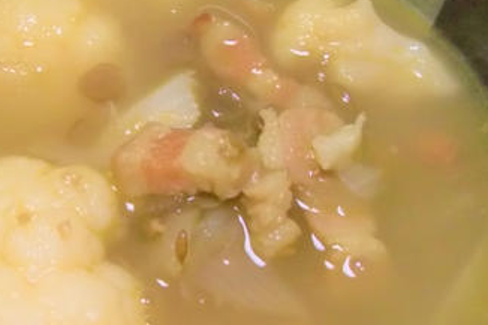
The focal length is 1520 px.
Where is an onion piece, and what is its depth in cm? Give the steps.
Location: (234, 268)
Endpoints: (192, 232), (303, 316)
Apparent span = sqrt((303 - 192)**2 + (316 - 232)**2) = 139 px
Real span ~ 2.5 cm
Depth = focal length * real span / apparent span = 1520 * 2.5 / 139 = 27.3 cm
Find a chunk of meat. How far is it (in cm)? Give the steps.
Location: (181, 162)
Endpoints: (113, 163), (247, 162)
Apparent span = sqrt((247 - 113)**2 + (163 - 162)**2) = 134 px
Real span ~ 2.4 cm
Depth = focal length * real span / apparent span = 1520 * 2.4 / 134 = 27.2 cm
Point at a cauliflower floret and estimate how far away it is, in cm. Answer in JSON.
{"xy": [47, 315], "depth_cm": 26.0}
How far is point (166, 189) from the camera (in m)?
0.277
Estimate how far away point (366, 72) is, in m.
0.300
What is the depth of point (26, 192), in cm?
27.6
